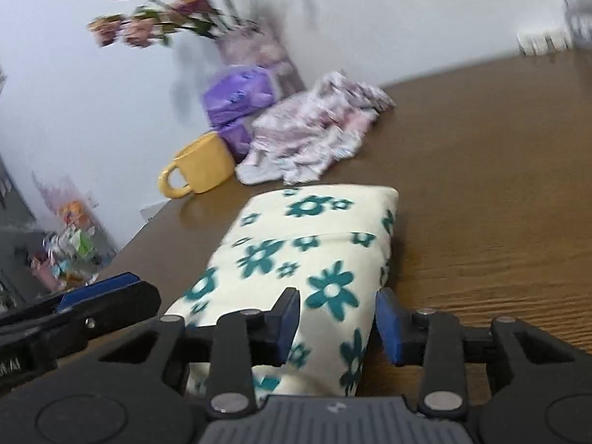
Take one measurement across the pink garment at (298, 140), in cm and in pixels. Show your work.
Real span ~ 26.6 cm
Opposite edges: (239, 180), (377, 87)
Apparent span = sqrt((377 - 239)**2 + (180 - 87)**2) = 166 px
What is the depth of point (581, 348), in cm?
14.6
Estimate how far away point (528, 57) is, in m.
0.553
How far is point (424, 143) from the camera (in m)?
0.415
